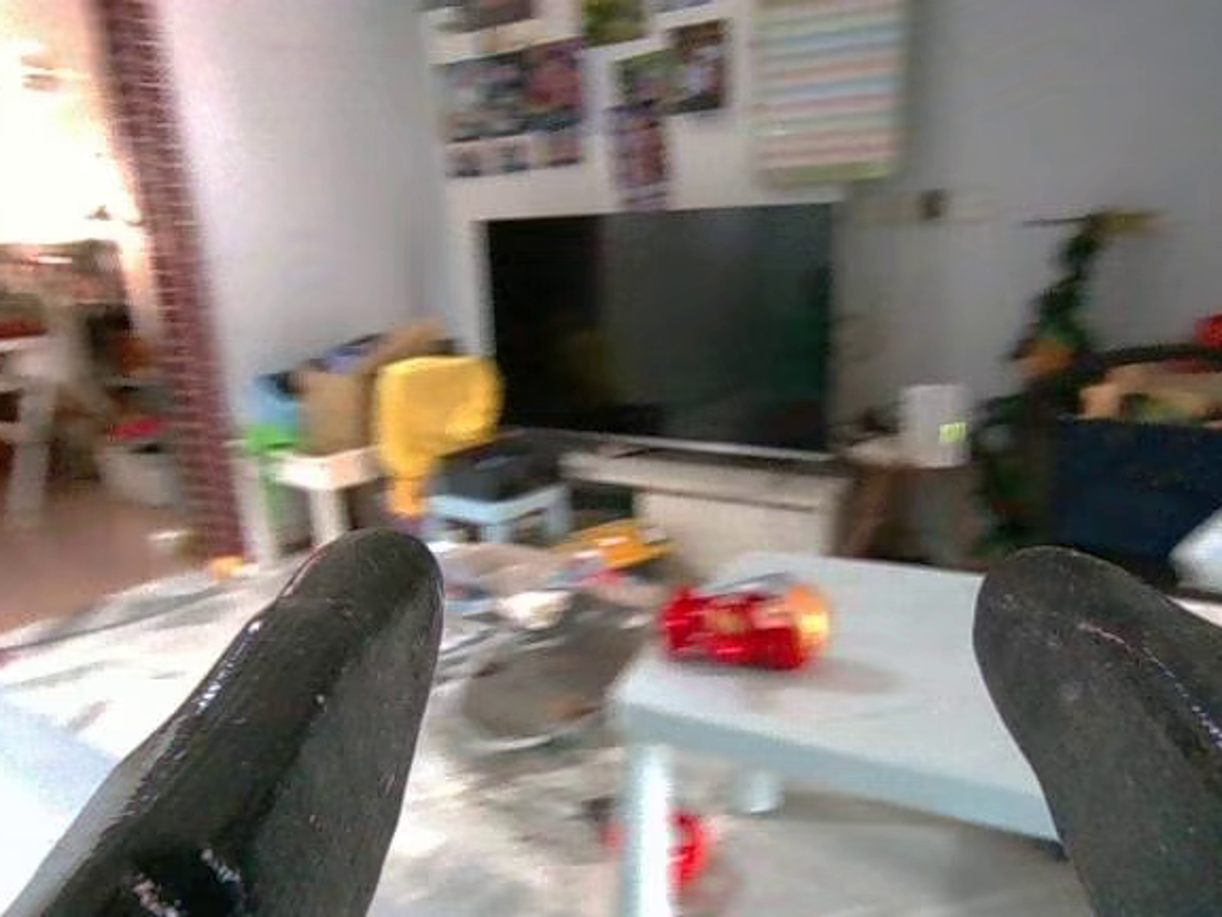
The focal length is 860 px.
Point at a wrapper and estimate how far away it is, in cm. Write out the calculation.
Location: (745, 623)
Edge pixels: (658, 623), (830, 623)
Size in the image = 830 - 658 = 172 px
Physical size ≈ 19.9 cm
Distance from the camera = focal length · physical size / size in the image = 860 · 19.9 / 172 = 99.5 cm
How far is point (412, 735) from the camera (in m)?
0.09
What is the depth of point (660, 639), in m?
1.03
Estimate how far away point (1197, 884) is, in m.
0.07
